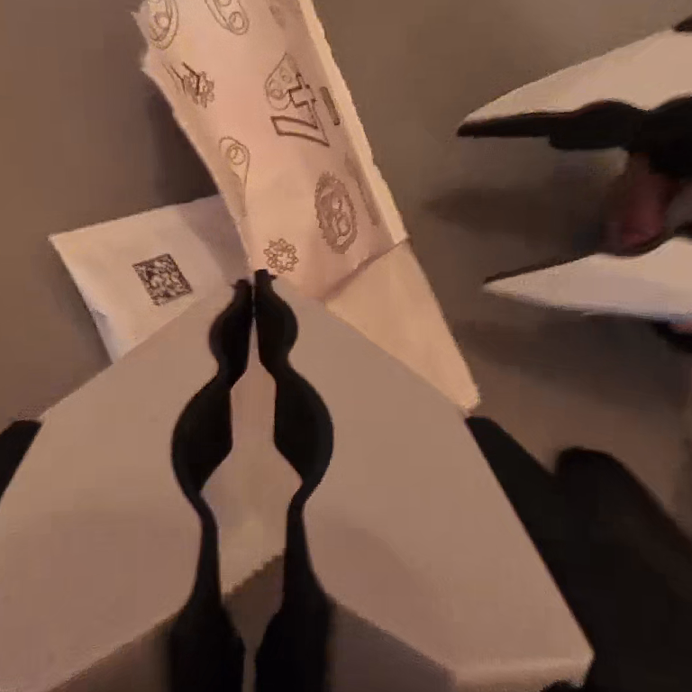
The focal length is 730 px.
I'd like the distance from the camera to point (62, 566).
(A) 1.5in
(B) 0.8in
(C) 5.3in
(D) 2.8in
D
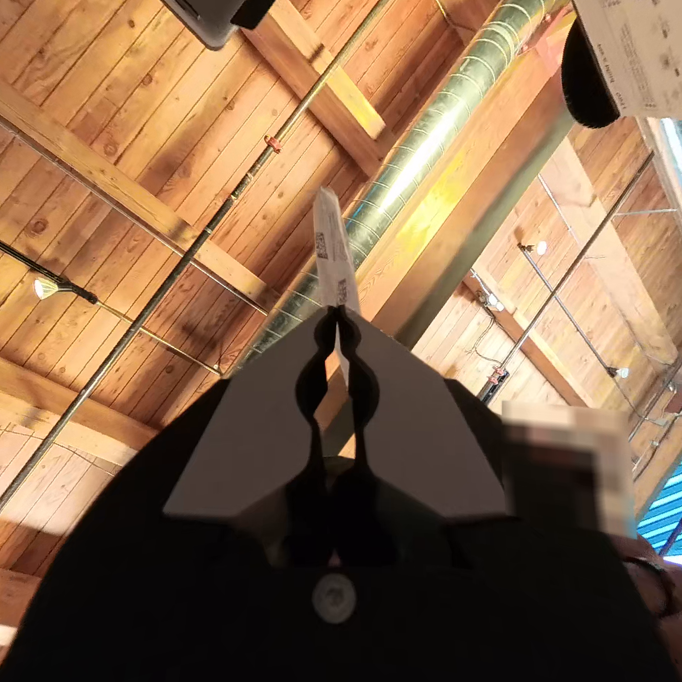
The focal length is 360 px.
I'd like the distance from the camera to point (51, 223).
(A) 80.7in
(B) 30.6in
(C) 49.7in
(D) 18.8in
A
